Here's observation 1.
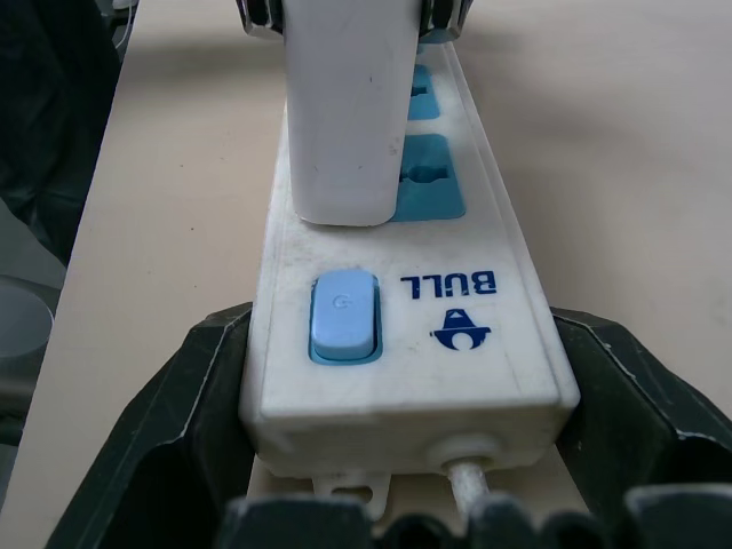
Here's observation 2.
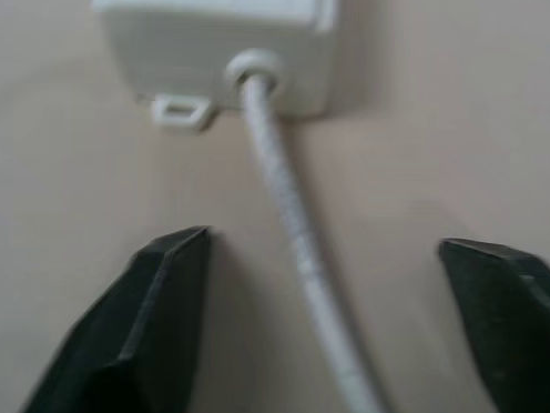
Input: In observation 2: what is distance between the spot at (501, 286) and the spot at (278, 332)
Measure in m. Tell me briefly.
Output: Approximately 0.05 m.
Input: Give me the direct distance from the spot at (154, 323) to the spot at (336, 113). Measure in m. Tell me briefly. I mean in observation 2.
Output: Straight line: 0.10 m.
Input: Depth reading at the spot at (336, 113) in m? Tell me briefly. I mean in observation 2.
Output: 0.14 m.
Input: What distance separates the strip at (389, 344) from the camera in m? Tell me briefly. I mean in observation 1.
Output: 0.08 m, roughly.
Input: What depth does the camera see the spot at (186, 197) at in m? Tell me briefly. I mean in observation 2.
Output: I'd say 0.13 m.
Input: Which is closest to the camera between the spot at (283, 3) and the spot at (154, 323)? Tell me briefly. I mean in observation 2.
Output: The spot at (154, 323) is the nearer one.
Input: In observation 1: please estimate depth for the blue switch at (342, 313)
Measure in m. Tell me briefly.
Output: I'd say 0.08 m.
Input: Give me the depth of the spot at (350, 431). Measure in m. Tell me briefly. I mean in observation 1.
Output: Maybe 0.07 m.
